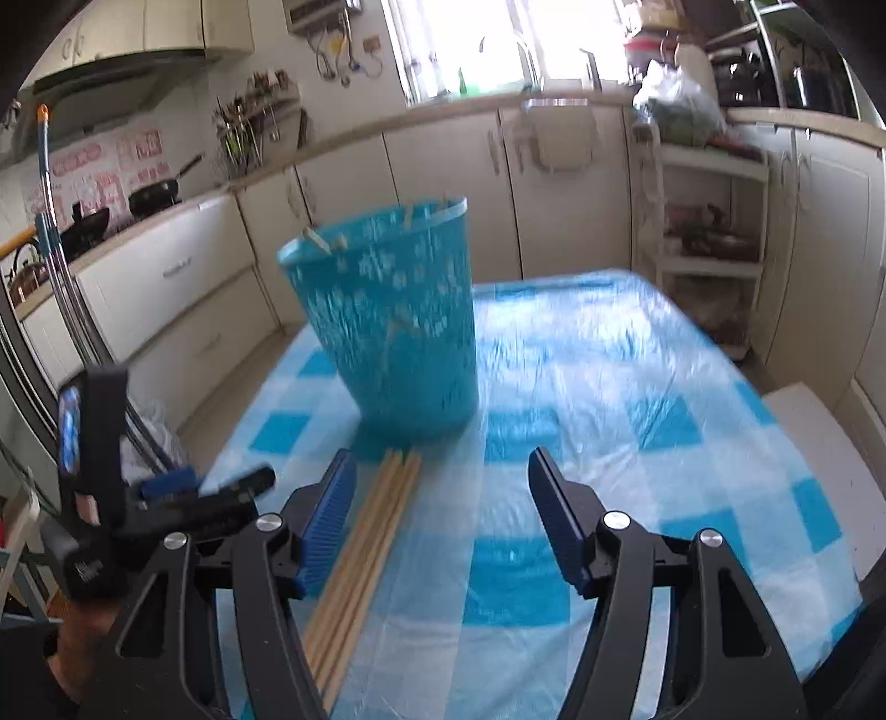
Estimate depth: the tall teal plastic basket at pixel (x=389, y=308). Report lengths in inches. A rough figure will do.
7 inches, roughly.

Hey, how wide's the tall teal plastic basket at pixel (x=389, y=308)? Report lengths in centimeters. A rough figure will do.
roughly 10 centimeters

